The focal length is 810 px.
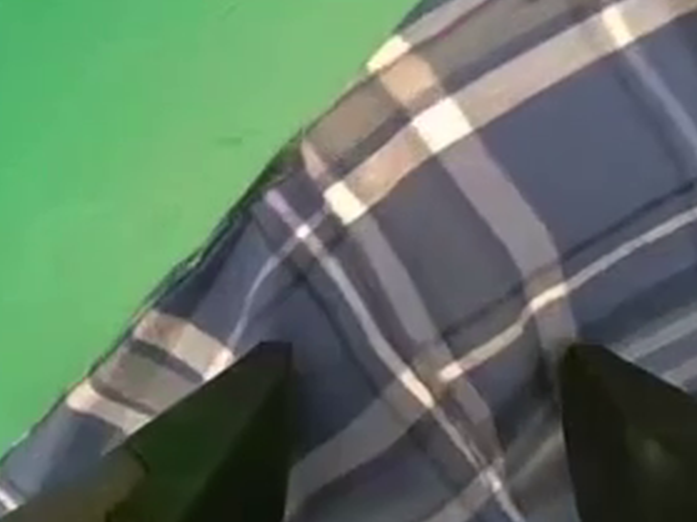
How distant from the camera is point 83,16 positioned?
158 mm

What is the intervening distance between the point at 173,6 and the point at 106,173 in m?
0.036

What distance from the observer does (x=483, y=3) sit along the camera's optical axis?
11.4 centimetres

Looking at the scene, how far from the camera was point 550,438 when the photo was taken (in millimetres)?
120

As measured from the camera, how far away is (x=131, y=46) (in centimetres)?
15.7

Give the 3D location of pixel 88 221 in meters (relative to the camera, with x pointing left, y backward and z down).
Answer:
(0.051, -0.156, -0.008)

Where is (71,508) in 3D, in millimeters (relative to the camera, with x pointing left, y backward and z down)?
(22, -62, 19)

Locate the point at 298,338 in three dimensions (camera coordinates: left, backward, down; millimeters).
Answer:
(7, -116, 11)

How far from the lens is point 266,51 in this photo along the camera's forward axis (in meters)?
0.157

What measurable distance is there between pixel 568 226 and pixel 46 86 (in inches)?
4.10

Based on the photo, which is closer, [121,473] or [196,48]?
[121,473]

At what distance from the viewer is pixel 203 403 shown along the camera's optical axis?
8.4 centimetres

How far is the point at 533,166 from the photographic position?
115 mm

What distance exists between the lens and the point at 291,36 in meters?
0.157

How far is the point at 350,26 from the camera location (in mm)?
156

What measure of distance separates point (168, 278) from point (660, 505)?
0.336 feet

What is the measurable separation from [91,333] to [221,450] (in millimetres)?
92

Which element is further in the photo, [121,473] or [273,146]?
[273,146]

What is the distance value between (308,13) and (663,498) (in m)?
0.112
